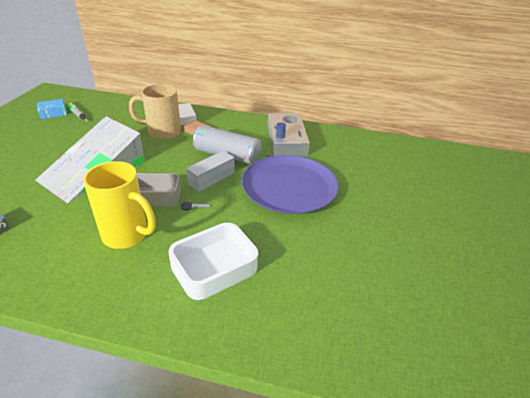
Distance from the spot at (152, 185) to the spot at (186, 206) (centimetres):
8.8 centimeters
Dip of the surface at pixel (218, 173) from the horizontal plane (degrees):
90°
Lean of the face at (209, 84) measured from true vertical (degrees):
0°
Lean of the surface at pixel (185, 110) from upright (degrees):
90°
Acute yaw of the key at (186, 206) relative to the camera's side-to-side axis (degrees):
2°
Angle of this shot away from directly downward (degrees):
51°
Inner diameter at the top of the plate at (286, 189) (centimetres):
17.7 centimeters
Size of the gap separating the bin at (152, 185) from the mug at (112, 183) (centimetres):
3.0 centimeters
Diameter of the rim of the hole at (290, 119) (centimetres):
3.7 centimeters
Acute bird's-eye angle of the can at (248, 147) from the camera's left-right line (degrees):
23°
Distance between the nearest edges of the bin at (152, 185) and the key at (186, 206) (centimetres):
0.8 centimeters
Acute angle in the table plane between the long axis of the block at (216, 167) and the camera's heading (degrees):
42°
